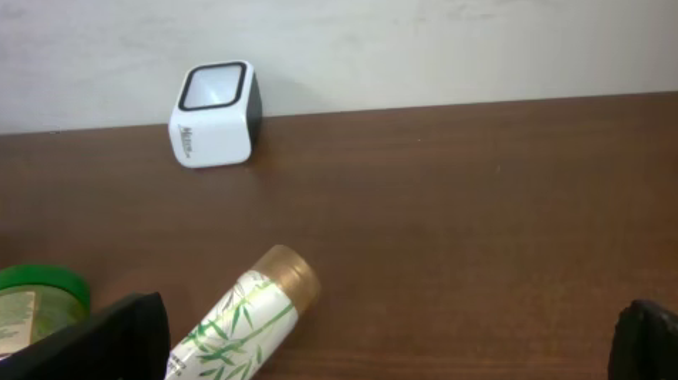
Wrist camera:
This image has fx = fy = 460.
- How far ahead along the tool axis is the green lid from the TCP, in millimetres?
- About 161 mm
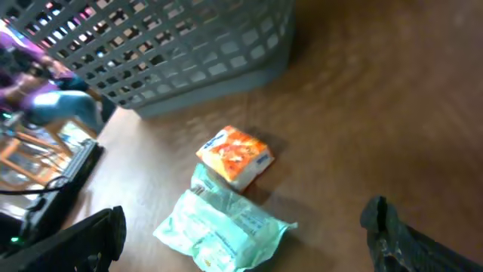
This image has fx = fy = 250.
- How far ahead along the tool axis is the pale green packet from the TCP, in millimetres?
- About 61 mm
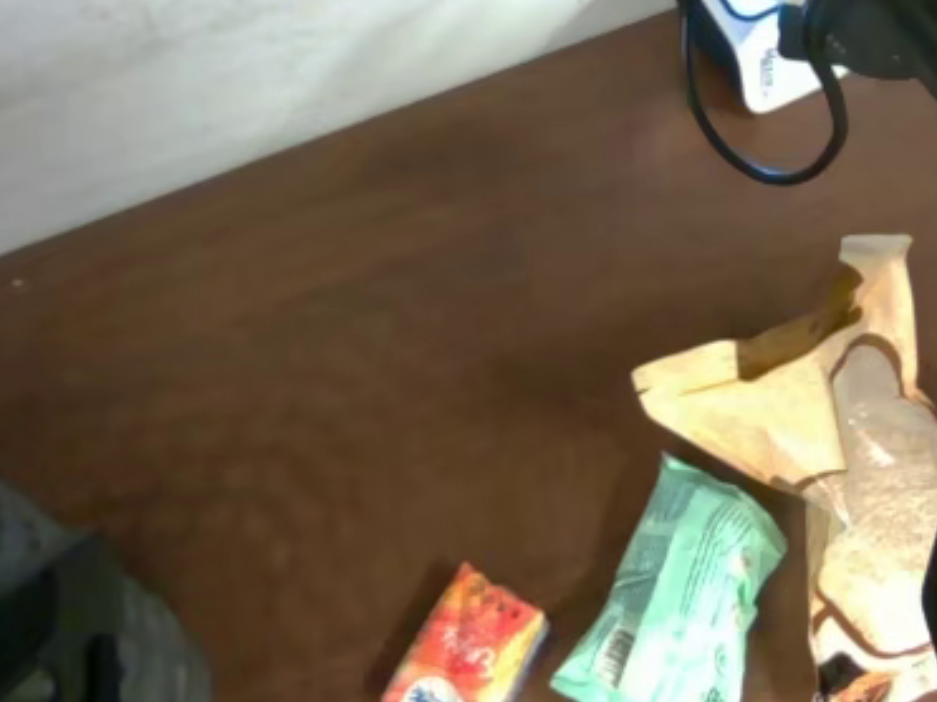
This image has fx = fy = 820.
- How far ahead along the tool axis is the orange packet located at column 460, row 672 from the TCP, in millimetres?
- About 185 mm
